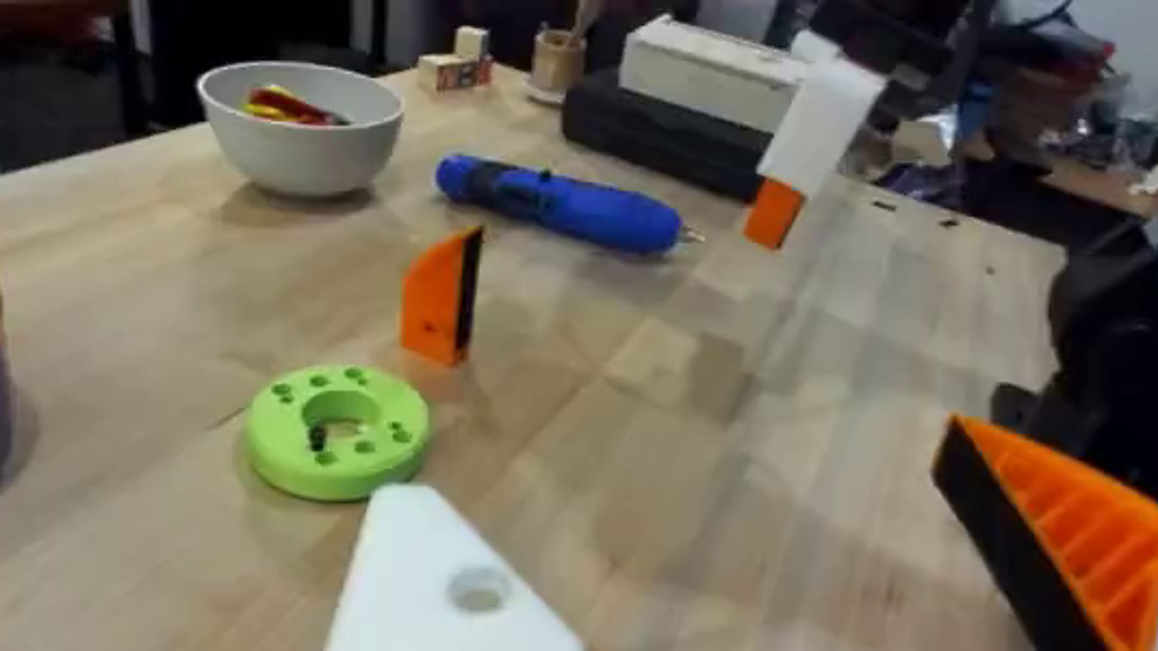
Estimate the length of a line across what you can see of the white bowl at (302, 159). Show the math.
Actual size ≈ 12.8 cm
Edge pixels: (215, 130), (397, 130)
Apparent size = 397 - 215 = 182 px
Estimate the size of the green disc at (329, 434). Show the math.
Actual size ≈ 8.4 cm
Edge pixels: (248, 434), (428, 434)
Apparent size = 428 - 248 = 180 px
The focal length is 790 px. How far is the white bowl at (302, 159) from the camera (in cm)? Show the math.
Distance = focal length · actual size / apparent size = 790 · 12.8 / 182 = 55.6 cm
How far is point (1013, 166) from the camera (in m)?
1.810
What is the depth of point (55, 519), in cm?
33.8
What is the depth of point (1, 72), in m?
3.069
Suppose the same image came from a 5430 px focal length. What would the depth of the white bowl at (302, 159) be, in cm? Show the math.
Distance = focal length · actual size / apparent size = 5430 · 12.8 / 182 = 381.9 cm
